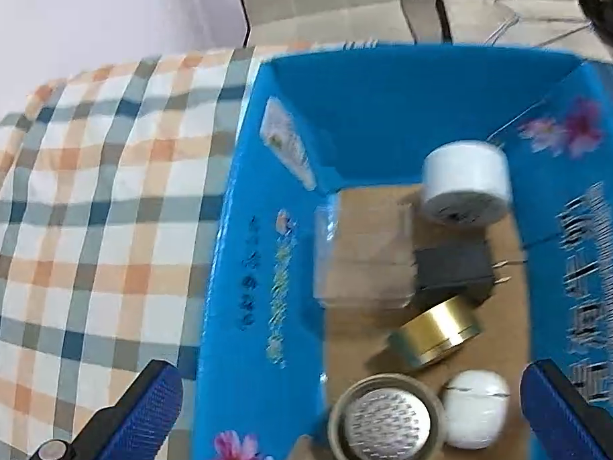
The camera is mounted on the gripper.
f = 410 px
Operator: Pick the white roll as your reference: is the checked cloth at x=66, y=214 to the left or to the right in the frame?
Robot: left
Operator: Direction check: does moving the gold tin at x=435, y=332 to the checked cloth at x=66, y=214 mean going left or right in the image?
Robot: left
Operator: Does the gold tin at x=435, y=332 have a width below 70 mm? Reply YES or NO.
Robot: YES
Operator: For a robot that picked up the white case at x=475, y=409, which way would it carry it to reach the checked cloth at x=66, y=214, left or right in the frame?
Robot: left
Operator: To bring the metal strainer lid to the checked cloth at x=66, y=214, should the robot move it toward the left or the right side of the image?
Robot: left
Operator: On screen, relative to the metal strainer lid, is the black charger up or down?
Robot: up
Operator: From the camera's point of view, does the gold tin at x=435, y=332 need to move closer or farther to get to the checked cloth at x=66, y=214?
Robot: farther
